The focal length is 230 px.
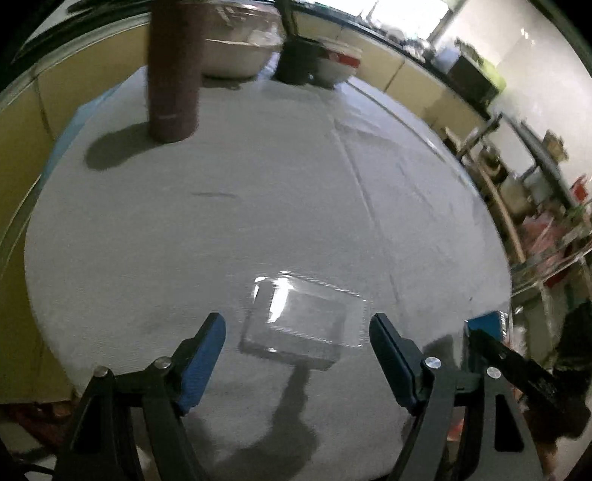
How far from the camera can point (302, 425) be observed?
13.3 cm

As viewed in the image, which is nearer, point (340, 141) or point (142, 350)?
point (142, 350)

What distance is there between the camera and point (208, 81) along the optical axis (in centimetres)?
31.7

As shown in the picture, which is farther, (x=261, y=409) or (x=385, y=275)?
(x=385, y=275)

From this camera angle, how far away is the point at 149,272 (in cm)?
15.3

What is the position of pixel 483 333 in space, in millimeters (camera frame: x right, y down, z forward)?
(161, 76, 138)

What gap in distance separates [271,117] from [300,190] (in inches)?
5.62

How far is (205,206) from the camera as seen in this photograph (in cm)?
19.8

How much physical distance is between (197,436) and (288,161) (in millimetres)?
283

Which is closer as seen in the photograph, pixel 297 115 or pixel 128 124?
pixel 128 124

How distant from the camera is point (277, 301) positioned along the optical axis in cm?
17.8

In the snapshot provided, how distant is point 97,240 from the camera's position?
14.6 centimetres

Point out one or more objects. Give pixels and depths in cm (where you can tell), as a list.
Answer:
- white tablecloth (258, 207): 21.6 cm
- maroon flask (175, 72): 15.6 cm
- black cup (296, 60): 35.2 cm
- metal bowl (236, 53)
- clear plastic tray (304, 324)

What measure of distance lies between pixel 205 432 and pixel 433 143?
70.3cm

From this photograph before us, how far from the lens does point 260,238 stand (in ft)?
0.66

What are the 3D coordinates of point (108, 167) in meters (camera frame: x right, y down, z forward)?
(-0.202, -0.084, 0.181)

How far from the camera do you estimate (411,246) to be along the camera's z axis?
0.26 meters

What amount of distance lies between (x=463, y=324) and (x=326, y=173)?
26.9 centimetres
